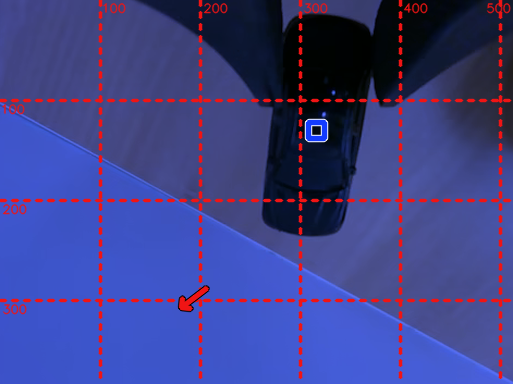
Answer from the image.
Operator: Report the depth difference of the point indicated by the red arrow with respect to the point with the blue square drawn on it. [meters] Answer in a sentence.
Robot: Seen from the camera, the point indicated by the red arrow lies further off than the point with the blue square drawn on it by about 0.099 meters.
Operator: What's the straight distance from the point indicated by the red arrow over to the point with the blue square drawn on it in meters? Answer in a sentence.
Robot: A string stretched from the point indicated by the red arrow to the point with the blue square drawn on it would measure 0.136 meters.
